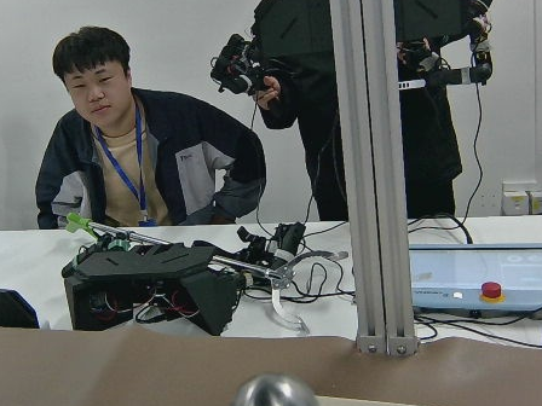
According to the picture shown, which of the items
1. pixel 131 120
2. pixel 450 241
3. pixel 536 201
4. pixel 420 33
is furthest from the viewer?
pixel 536 201

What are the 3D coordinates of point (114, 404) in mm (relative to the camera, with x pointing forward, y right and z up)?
(648, -181, -232)

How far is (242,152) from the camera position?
1.75 metres

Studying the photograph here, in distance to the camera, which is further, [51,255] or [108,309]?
[51,255]

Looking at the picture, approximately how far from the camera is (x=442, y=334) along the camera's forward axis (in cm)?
90.4

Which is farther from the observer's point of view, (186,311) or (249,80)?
(249,80)

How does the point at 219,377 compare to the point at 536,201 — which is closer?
the point at 219,377

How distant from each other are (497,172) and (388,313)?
206.8 cm

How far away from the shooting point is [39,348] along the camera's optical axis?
2.560 feet

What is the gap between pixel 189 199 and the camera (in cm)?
168.5

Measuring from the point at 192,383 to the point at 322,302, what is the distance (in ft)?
1.35

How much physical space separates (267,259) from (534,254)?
1.594ft

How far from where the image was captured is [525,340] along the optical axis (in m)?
0.86

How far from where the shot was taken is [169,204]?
5.471ft

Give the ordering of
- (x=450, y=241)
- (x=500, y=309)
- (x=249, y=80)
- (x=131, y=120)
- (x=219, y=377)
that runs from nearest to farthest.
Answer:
(x=219, y=377), (x=500, y=309), (x=450, y=241), (x=249, y=80), (x=131, y=120)

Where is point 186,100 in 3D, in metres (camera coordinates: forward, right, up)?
(1.686, -0.257, 0.313)

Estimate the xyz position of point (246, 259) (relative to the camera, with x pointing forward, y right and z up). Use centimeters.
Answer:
(113.4, -5.1, -11.3)

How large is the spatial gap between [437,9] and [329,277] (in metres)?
0.57

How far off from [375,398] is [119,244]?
27.55 inches

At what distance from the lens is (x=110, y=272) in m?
0.95

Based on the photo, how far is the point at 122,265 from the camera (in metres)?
0.97

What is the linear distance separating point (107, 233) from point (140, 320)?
28.1 centimetres

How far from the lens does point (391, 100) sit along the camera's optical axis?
0.59 metres
